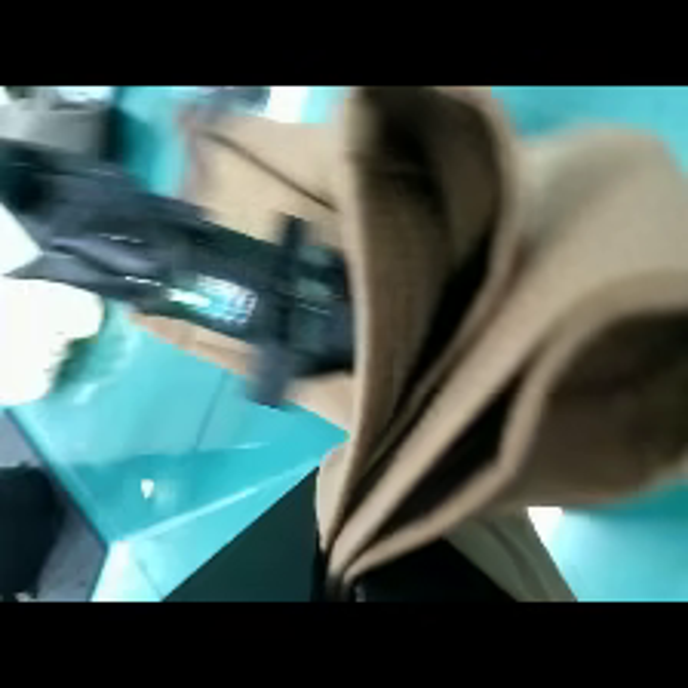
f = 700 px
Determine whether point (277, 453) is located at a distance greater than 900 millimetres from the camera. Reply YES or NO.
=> NO
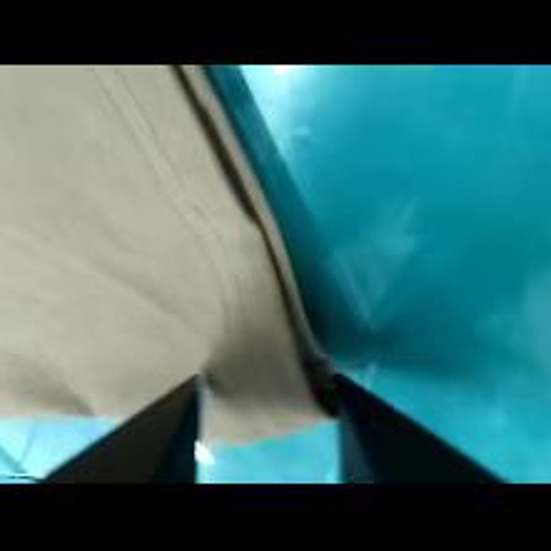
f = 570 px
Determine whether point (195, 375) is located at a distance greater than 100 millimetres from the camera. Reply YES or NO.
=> YES
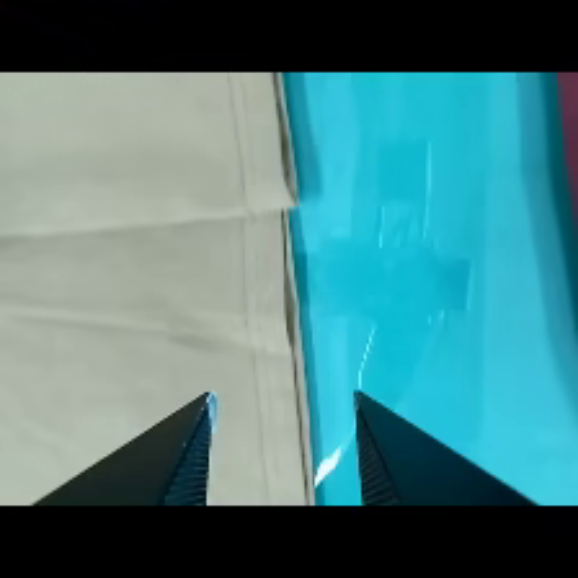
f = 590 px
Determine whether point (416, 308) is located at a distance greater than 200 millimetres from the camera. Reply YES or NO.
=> YES
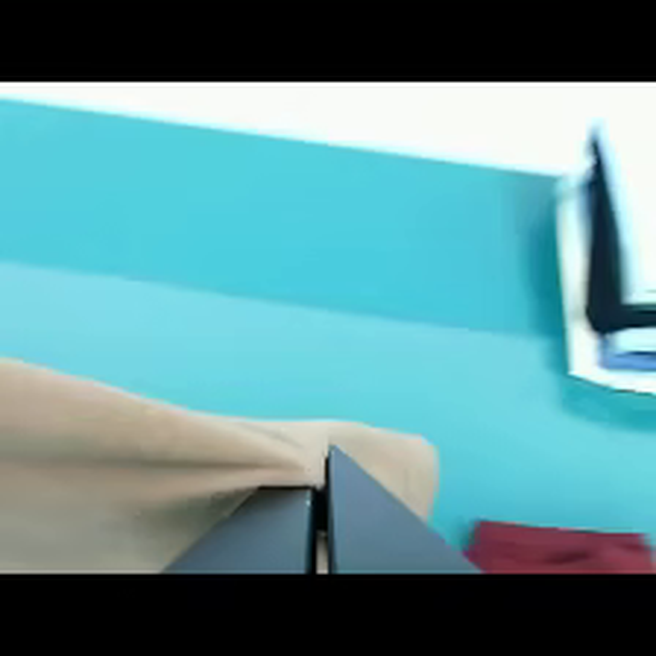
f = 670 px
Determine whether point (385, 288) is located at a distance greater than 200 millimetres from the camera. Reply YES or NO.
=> YES
